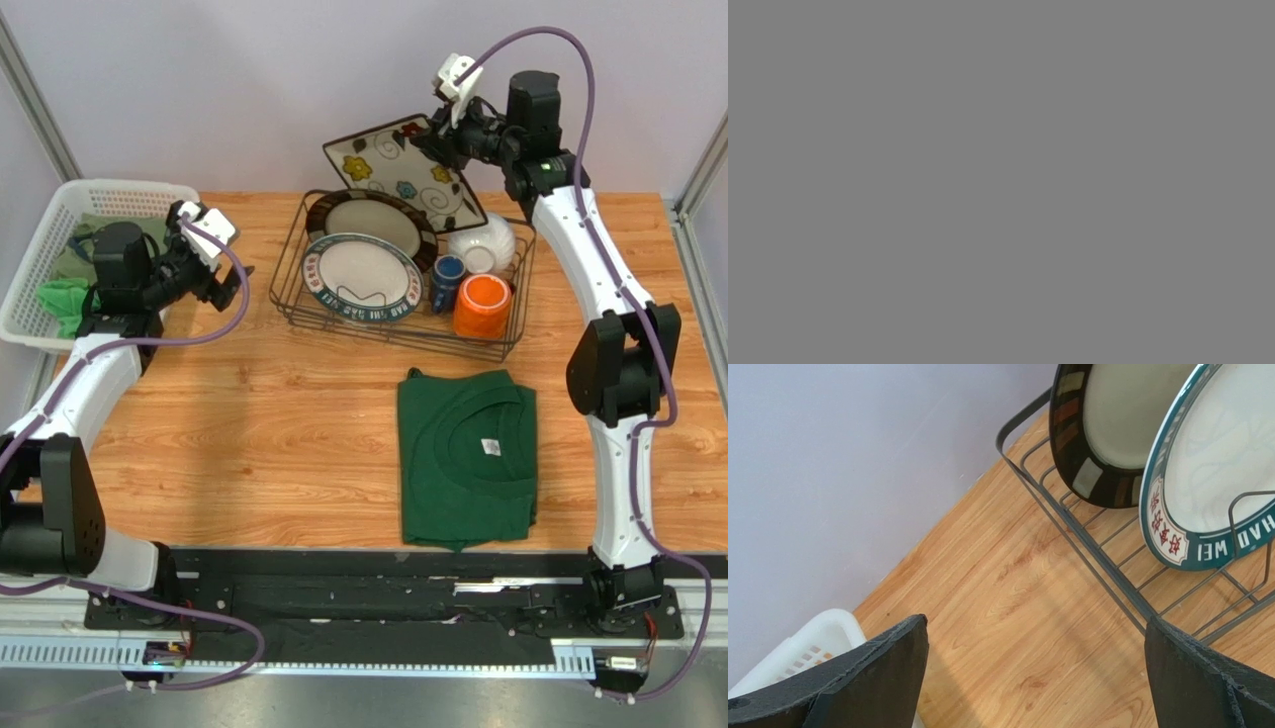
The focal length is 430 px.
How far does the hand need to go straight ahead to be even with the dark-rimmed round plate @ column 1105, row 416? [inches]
8.2 inches

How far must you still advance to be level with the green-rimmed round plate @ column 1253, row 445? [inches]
6.5 inches

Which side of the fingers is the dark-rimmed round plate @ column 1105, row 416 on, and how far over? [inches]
1.9 inches to the right

